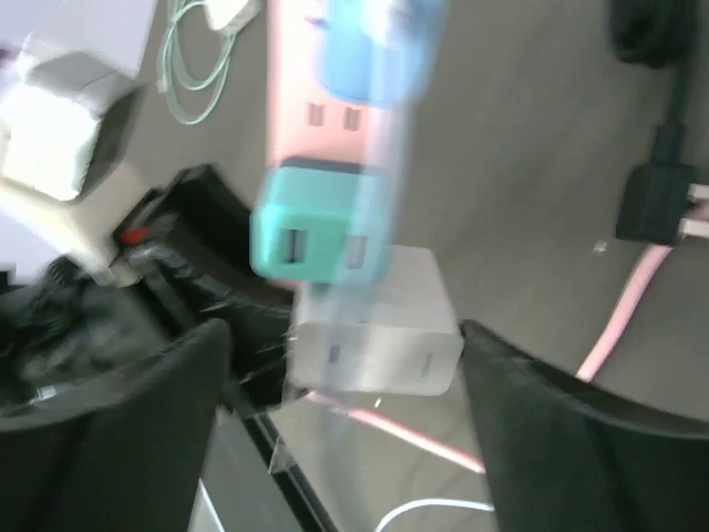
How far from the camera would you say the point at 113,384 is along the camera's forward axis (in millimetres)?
89

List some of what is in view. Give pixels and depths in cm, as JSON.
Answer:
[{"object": "white plug", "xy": [377, 334], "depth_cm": 13.5}]

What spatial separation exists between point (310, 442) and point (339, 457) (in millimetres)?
35

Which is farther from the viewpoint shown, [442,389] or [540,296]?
[540,296]

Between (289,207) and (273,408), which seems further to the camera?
(273,408)

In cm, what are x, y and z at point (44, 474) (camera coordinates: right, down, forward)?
(-4.5, 3.0, 6.2)

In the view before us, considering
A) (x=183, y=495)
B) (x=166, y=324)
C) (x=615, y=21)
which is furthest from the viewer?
(x=615, y=21)

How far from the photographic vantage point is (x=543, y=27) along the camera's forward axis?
9.30 inches

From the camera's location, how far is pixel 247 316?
18.1 centimetres

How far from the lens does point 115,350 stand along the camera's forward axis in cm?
19.2

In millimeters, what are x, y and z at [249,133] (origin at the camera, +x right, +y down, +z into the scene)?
(-101, -132, 419)

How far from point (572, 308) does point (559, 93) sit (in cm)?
11.6

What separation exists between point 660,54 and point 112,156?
0.771 ft

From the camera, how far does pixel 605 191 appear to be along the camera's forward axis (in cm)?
22.0

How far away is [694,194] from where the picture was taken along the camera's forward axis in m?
0.192

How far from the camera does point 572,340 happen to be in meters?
0.232

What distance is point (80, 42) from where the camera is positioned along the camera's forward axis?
57.9cm

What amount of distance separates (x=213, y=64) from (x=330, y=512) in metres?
0.452
